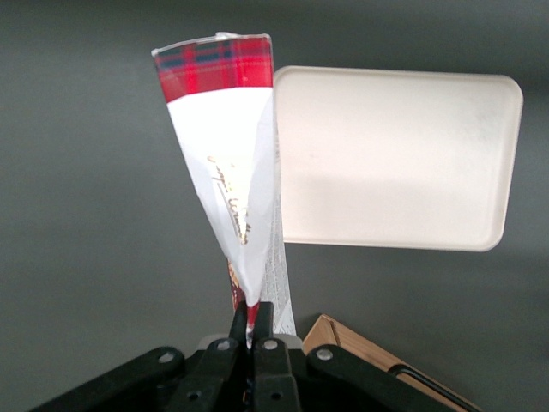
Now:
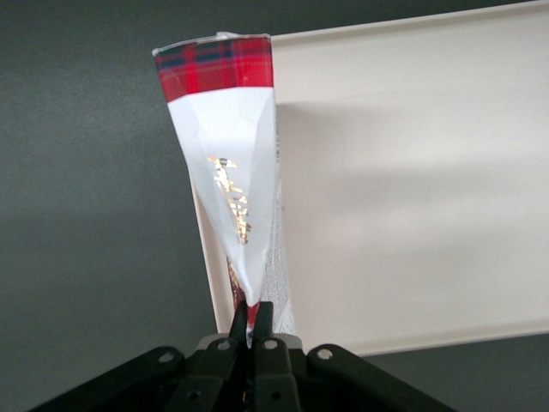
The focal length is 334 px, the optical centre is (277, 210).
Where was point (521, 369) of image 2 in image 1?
[426, 273]
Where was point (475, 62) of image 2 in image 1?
[420, 98]
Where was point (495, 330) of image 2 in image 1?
[414, 246]
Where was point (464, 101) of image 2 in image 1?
[412, 117]
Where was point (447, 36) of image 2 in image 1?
[407, 83]
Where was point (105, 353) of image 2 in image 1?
[195, 222]
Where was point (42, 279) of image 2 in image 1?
[172, 173]
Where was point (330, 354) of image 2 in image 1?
on the gripper
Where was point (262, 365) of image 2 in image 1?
on the gripper
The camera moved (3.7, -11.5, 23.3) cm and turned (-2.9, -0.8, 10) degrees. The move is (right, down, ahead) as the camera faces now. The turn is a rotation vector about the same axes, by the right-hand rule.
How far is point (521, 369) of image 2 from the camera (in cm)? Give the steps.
Match in image 1: (426, 273)
Lens distortion: small
Without the rotation = (426, 273) rotated by (2.9, 0.8, -10) degrees = (438, 229)
Parallax in y = 229 − 369 = -140 px
Pixels from centre = 229 − 210 = 19 px
Depth = (focal length × move down − pixels from centre × move ahead) / parallax = (334 × (-11.5) − 19 × 23.3) / (-140) = (-3841 − 442.7) / (-140) = -4283.7 / (-140) = 30.6 cm
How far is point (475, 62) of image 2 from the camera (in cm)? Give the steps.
Match in image 1: (420, 98)
Lens distortion: small
Without the rotation = (420, 98) rotated by (2.9, 0.8, -10) degrees = (405, 54)
Parallax in x = 405 − 475 = -70 px
Pixels from centre = 405 − 277 = 128 px
Depth = (focal length × move right − pixels from centre × move ahead) / parallax = (334 × 3.7 − 128 × 23.3) / (-70) = (1235.8 − 2982.4) / (-70) = -1746.6 / (-70) = 25.0 cm
